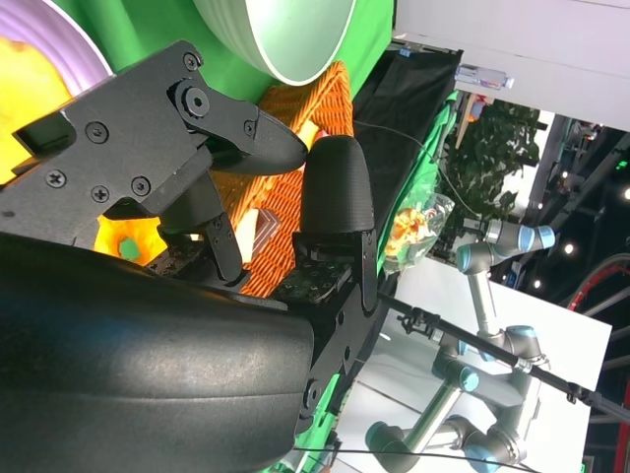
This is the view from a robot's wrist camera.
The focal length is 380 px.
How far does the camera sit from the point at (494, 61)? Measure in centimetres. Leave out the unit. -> 223.5
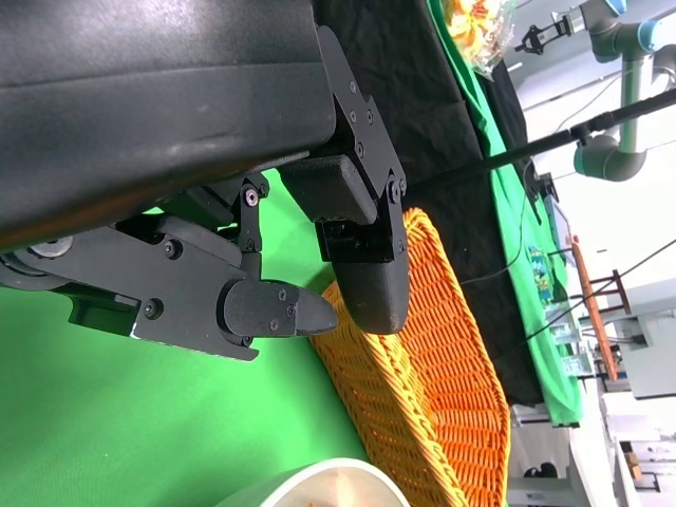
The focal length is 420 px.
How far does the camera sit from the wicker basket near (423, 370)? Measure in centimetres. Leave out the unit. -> 48.5
